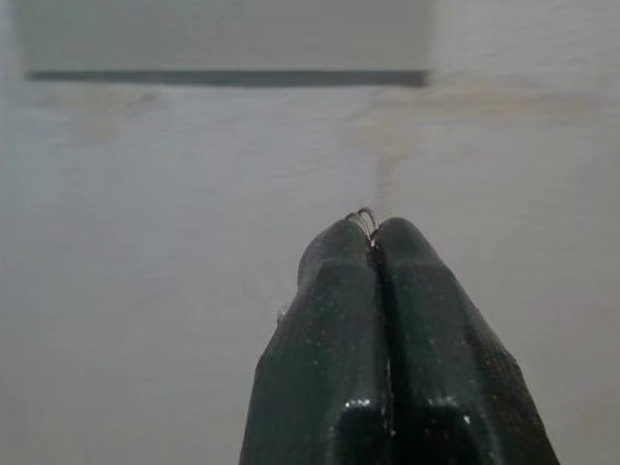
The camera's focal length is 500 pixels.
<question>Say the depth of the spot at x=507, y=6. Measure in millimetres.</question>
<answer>325</answer>
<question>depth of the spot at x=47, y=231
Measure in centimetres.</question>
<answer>41.3</answer>
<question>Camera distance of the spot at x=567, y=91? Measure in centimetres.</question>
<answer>34.5</answer>
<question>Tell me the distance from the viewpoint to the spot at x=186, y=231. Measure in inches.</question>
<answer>16.0</answer>
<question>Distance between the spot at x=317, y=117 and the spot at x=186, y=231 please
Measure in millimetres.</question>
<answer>140</answer>
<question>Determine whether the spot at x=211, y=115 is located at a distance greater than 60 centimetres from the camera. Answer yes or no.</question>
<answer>No.</answer>
